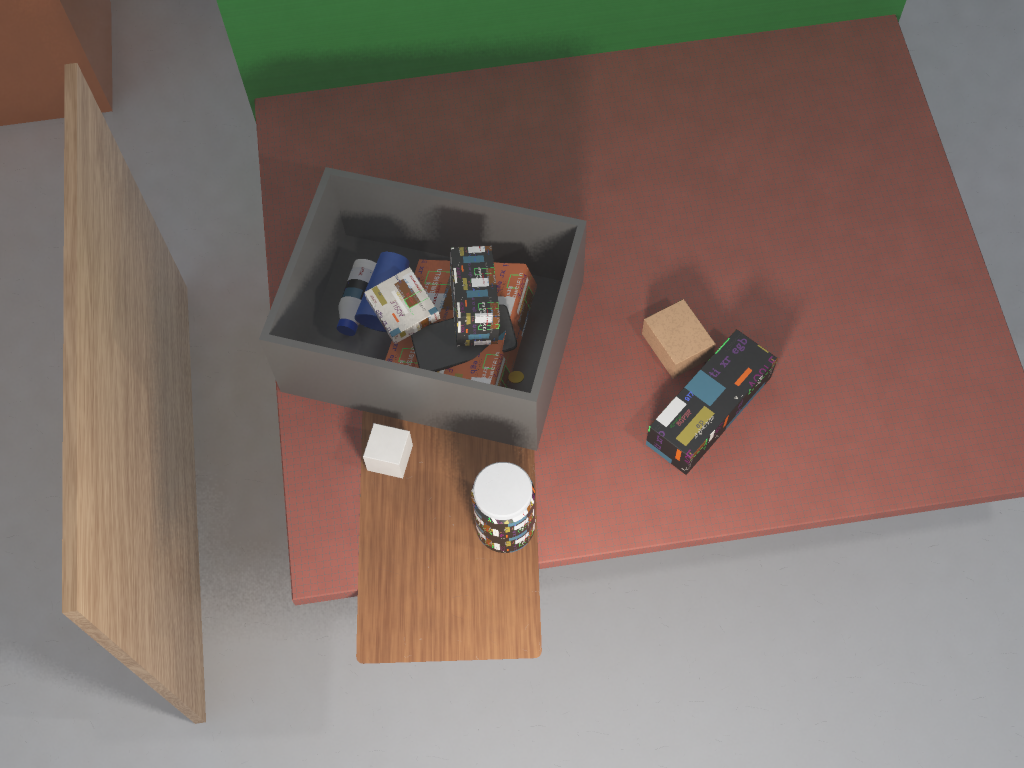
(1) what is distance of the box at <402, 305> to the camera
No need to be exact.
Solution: roughly 1.9 m
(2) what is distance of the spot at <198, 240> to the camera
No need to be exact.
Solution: roughly 2.8 m
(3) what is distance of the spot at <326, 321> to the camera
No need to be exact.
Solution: roughly 2.0 m
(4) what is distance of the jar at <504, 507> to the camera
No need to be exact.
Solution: roughly 1.7 m
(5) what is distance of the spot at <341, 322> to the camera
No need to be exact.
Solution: roughly 2.0 m
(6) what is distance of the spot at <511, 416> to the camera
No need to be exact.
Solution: roughly 1.8 m
